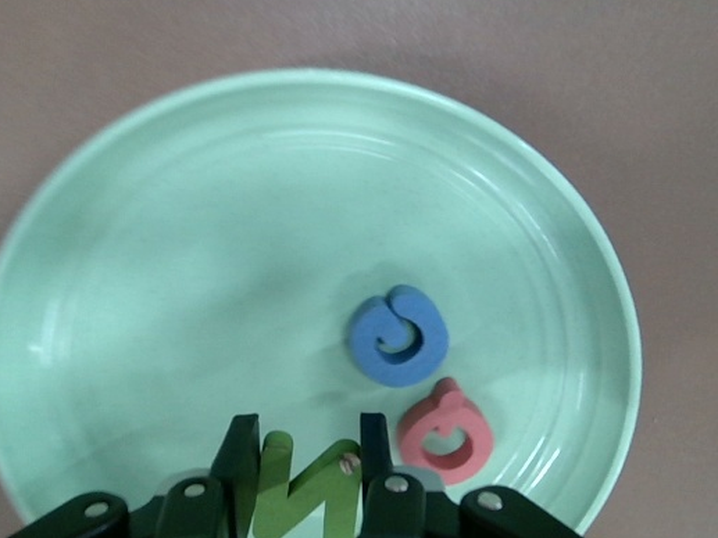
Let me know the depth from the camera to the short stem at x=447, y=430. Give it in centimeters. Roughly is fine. I'd say 18cm.
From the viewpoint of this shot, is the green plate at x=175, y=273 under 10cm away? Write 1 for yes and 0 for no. 0
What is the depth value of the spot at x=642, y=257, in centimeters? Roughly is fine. Around 18cm.
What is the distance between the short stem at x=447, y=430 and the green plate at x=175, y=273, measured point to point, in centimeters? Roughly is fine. Approximately 10cm.
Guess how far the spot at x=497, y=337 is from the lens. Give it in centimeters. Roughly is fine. It's 18cm away.
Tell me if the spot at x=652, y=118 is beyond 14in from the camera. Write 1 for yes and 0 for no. 0
